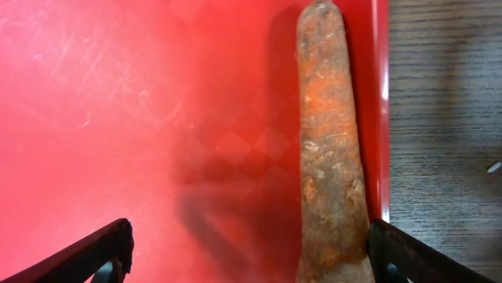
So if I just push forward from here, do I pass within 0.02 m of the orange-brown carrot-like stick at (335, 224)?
no

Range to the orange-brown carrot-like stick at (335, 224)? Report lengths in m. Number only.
0.096

